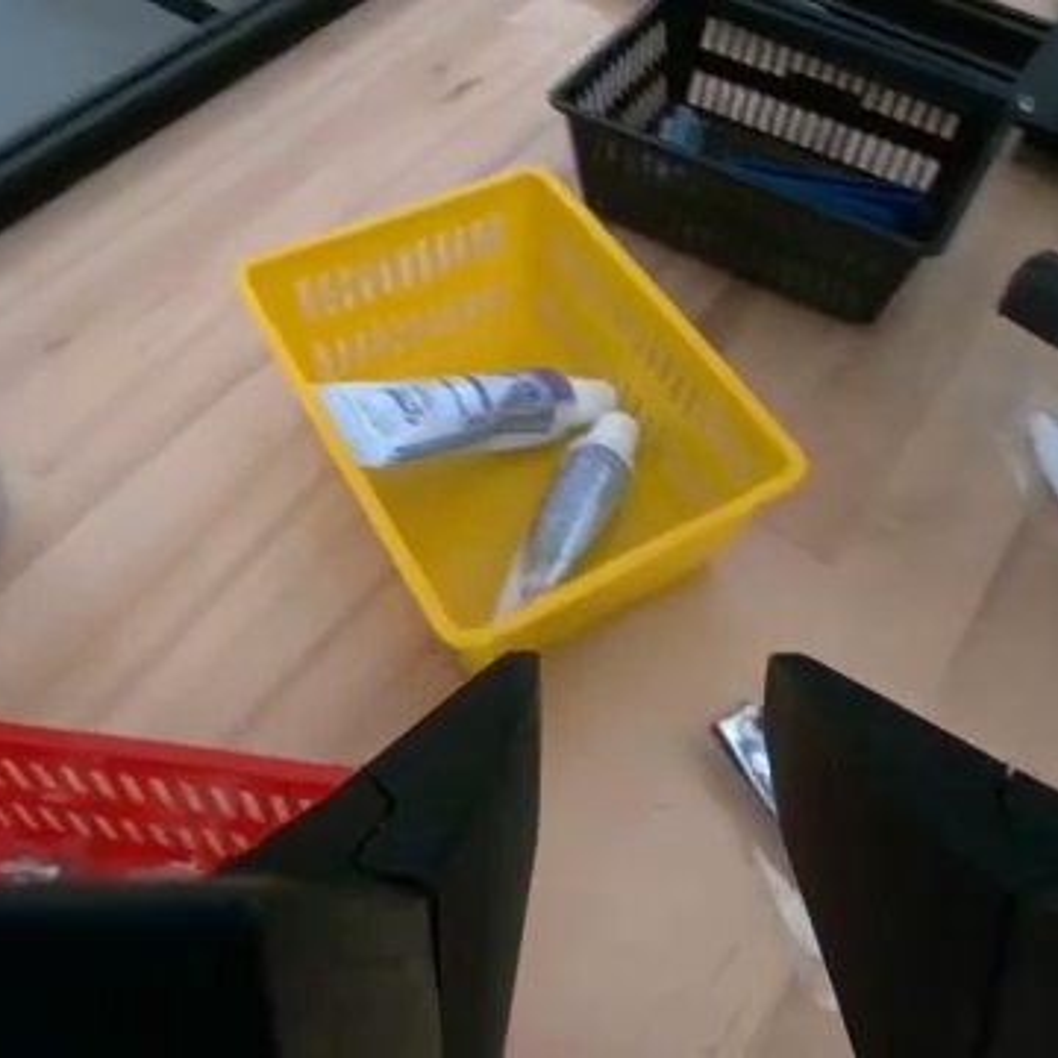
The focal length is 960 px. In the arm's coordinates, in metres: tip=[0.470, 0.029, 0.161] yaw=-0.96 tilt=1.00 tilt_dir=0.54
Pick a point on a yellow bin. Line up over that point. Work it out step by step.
Yellow bin: pixel (506, 230)
Spot straight below the gripper: (554, 997)
Error right in the picture: about -0.023 m
Error up in the picture: about 0.234 m
Picture right, in the arm's axes = (cos(yaw), sin(yaw)) = (cos(-0.96), sin(-0.96)) = (0.574, -0.819)
Picture up, in the arm's axes = (-sin(yaw), cos(yaw)) = (0.819, 0.574)
Move = error right * picture right + error up * picture up = -0.023 * (0.574, -0.819) + 0.234 * (0.819, 0.574) = (0.178, 0.153) m
Goal = tip + move = (0.470, 0.029) + (0.178, 0.153) = (0.648, 0.182) m
Distance to move = sqrt(0.178^2 + 0.153^2) = 0.235 m
Lined up already (within 0.02 m)? 0.235 >= 0.02, so no
